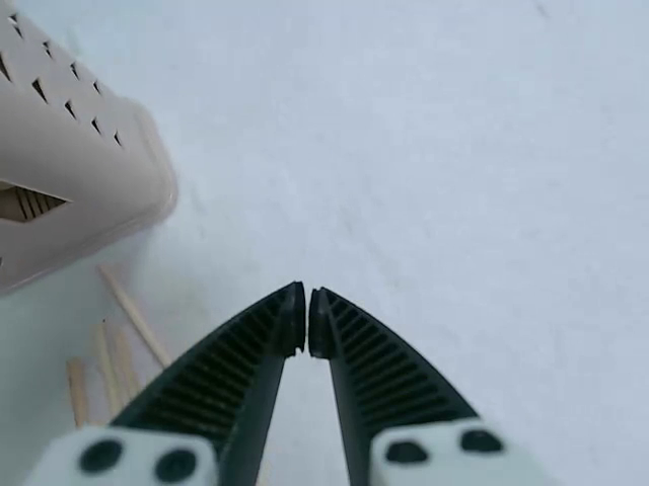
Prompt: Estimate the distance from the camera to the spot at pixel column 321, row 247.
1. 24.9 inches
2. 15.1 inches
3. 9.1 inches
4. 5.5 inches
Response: 3.

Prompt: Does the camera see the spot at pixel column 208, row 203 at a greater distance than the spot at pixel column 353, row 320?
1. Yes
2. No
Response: 1.

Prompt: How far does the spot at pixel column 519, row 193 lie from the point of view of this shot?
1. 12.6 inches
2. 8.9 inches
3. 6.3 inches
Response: 2.

